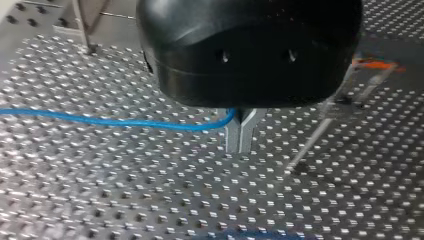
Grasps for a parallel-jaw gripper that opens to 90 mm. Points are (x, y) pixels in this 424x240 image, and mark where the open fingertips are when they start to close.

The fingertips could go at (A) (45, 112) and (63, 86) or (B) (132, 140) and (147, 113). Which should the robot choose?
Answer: B

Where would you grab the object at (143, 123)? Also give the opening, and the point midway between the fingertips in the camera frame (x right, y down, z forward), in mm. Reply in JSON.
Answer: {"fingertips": [[126, 135], [134, 115]], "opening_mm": 30, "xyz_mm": [-99, -2, 358]}

